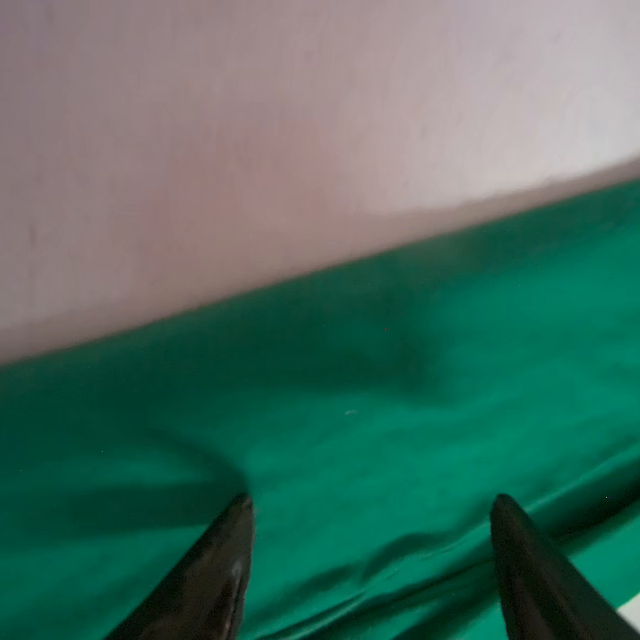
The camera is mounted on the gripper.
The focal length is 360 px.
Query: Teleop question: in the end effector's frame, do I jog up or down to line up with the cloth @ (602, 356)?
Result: up
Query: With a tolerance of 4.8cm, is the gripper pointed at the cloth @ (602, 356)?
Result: no
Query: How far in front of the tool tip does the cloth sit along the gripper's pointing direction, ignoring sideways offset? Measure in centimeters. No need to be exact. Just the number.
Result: 4
